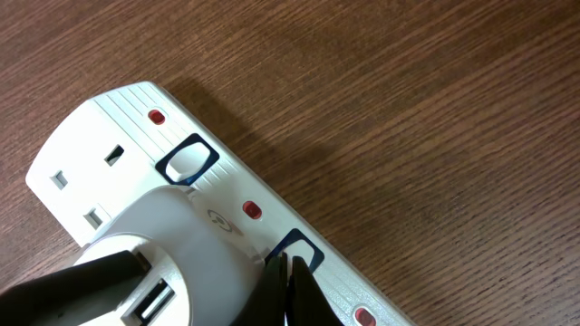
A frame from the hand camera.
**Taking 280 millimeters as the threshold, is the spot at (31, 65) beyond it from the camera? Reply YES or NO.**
NO

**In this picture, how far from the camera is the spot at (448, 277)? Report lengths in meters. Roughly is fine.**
0.12 meters

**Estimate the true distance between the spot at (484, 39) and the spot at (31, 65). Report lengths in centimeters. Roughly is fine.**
23 centimeters

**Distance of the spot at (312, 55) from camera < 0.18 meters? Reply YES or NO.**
YES

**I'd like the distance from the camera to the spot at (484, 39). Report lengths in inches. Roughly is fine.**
5 inches

